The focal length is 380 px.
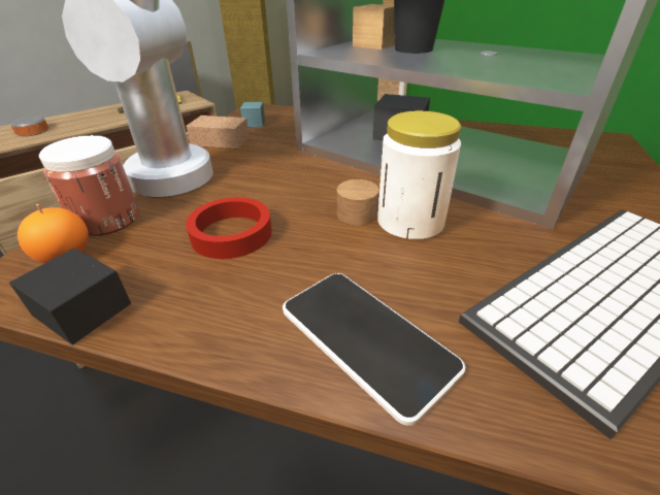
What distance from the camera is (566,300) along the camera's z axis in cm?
34.7

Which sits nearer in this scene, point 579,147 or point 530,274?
point 530,274

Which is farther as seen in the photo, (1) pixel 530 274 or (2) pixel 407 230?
(2) pixel 407 230

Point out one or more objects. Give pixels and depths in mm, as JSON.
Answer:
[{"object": "box", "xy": [72, 294], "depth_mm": 320}, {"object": "cube", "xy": [254, 113], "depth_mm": 745}, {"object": "jar", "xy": [418, 173], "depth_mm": 392}]

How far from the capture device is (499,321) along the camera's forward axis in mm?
328

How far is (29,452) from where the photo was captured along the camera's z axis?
1.144 m

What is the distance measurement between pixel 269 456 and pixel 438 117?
1083mm

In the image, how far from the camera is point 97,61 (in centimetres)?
44.3

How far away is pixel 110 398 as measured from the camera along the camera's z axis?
1282 millimetres

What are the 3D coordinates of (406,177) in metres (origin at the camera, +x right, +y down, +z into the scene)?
(0.080, -0.073, 0.399)

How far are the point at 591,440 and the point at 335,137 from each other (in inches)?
21.77

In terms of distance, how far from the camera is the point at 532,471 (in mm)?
245

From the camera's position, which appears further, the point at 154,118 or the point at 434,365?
the point at 154,118

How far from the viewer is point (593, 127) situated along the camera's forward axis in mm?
388

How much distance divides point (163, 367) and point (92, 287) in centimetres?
9.6

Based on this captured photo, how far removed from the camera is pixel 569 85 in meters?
0.413

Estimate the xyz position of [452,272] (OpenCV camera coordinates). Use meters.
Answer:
(0.129, 0.027, 0.401)

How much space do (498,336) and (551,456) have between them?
3.56 inches
